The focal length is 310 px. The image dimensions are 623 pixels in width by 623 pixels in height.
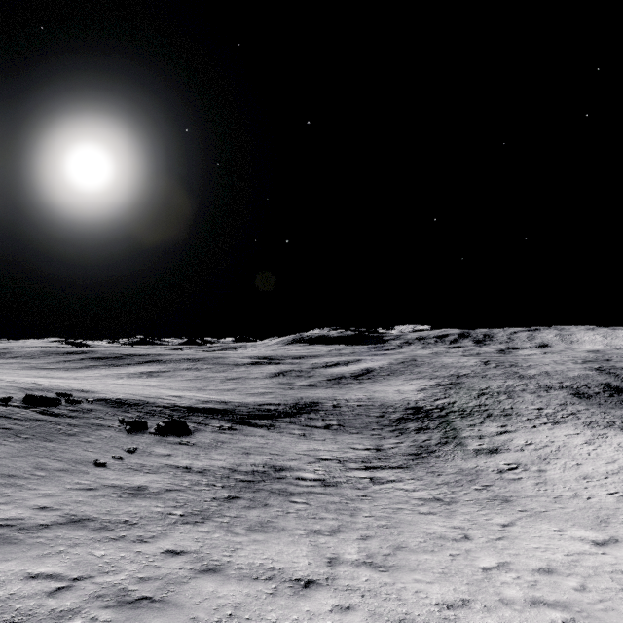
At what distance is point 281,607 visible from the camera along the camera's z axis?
6.18 metres

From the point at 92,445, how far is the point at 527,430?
34.3 m

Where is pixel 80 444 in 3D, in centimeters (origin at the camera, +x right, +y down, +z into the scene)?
(-1113, 640, 1499)

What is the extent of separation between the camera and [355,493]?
15.4 m

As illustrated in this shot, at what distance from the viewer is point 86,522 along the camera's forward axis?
8297mm

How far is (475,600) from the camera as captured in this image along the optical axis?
7246mm

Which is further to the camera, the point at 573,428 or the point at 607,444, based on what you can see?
the point at 573,428

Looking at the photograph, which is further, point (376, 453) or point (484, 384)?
point (484, 384)

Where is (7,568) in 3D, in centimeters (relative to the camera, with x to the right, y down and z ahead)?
(-581, 492, 595)

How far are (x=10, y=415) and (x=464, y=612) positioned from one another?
22158 mm

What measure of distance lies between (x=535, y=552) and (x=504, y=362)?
77402 millimetres

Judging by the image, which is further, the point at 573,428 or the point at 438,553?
the point at 573,428

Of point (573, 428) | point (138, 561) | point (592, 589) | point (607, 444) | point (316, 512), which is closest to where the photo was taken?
point (138, 561)

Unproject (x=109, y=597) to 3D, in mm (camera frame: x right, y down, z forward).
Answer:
(-3670, 5191, 5660)

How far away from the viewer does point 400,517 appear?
41.6ft

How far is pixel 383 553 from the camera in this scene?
9312 mm

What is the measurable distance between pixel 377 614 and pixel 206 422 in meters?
21.5

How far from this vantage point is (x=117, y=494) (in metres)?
10.5

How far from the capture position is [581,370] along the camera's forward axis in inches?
2322

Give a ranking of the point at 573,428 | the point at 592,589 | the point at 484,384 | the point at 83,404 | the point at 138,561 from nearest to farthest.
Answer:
the point at 138,561 < the point at 592,589 < the point at 83,404 < the point at 573,428 < the point at 484,384

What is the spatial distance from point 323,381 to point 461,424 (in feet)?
106

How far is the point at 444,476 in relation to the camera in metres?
19.3

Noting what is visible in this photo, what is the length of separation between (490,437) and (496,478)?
10259mm
